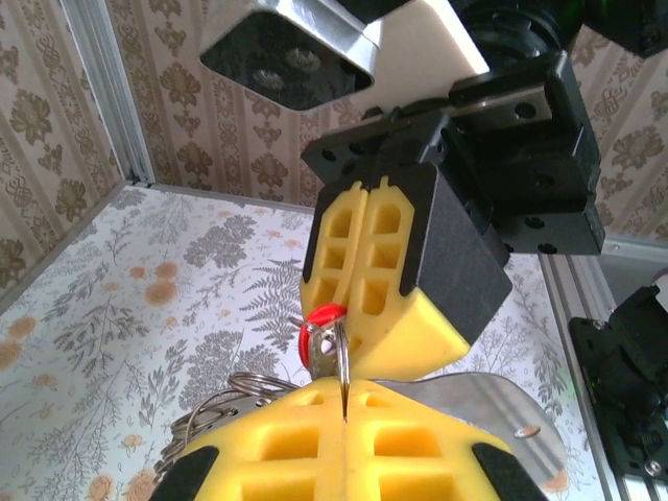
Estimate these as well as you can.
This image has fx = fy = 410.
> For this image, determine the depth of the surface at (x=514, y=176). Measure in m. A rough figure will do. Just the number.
0.13
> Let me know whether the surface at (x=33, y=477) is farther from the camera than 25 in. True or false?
false
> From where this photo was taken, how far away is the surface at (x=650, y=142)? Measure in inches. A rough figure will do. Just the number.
23
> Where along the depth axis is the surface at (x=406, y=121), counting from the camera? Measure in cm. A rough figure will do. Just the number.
13
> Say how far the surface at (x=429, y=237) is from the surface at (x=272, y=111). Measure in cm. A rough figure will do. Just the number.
60
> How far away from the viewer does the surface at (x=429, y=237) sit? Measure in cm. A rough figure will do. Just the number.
11
